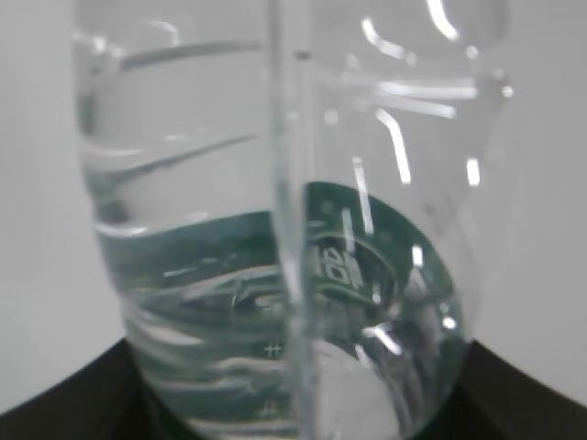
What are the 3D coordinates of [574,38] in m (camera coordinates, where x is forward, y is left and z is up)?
(0.249, -0.153, 0.090)

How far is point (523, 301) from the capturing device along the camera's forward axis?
0.252m

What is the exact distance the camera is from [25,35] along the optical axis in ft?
0.880

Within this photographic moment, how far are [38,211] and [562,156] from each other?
0.973 feet

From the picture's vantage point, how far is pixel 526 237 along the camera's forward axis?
25.3 cm

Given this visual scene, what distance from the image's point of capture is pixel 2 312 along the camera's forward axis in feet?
0.875

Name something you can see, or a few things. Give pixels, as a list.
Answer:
- bottle (276, 183)

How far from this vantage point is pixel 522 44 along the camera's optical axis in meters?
0.259

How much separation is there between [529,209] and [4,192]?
0.299m

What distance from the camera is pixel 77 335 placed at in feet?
0.877

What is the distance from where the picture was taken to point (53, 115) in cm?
26.6

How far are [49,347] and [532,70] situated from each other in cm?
31.8

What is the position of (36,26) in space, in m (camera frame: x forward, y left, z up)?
(0.269, 0.154, 0.105)

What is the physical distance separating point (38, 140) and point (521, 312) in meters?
0.291

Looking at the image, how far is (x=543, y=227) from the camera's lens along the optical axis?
0.821 feet
